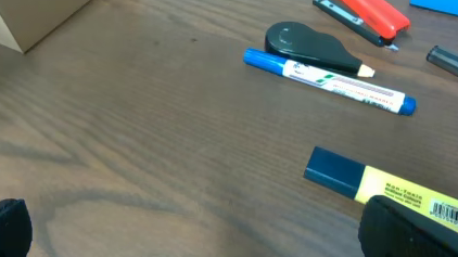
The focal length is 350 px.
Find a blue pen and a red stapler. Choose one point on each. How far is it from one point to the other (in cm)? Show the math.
Blue pen: pixel (391, 100), depth ~ 26.3 cm
Red stapler: pixel (347, 0), depth ~ 32.7 cm
Offset in the image plane ~ 9.2 cm
Depth offset = 32.7 - 26.3 = 6.4 cm
Total distance = sqrt(offset in the image plane**2 + depth offset**2) = sqrt(9.2**2 + 6.4**2) = 11.2 cm
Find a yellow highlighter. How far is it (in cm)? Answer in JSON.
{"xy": [352, 178], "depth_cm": 22.0}
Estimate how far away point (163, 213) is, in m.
0.237
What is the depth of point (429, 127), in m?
0.256
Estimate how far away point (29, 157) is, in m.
0.281
